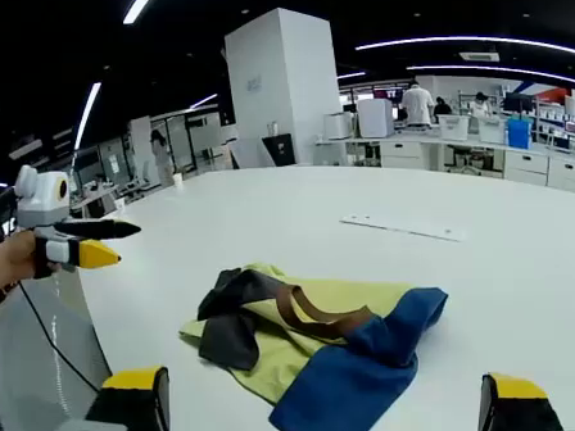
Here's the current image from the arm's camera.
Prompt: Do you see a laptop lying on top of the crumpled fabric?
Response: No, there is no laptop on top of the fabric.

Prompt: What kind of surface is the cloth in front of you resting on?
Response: A large white tabletop

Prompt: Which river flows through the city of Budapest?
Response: The Danube flows through Budapest.

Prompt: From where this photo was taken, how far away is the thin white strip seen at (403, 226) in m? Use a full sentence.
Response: The camera sees the thin white strip seen at (403, 226) at a depth of 0.557 m.

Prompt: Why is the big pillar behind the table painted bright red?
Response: The pillar behind the table is actually white, not red.

